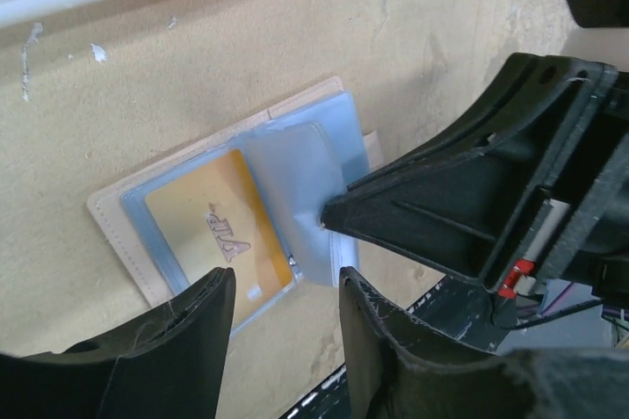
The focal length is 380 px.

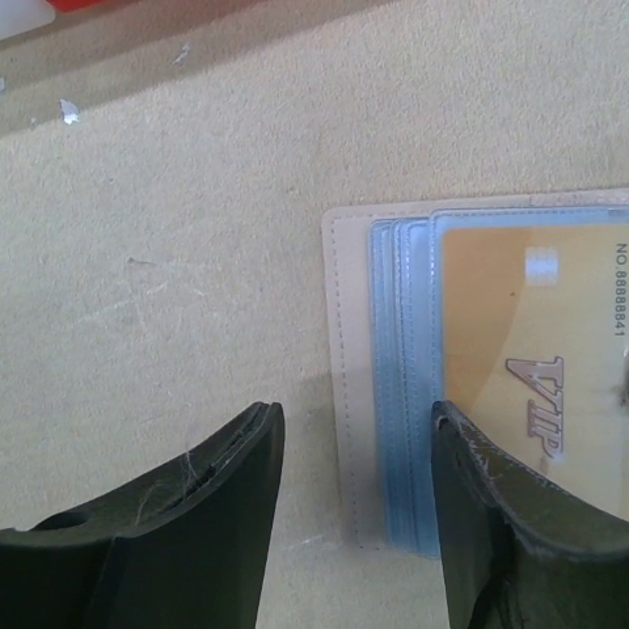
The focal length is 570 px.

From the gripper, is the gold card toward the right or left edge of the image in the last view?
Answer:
right
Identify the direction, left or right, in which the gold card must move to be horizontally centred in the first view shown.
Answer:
right
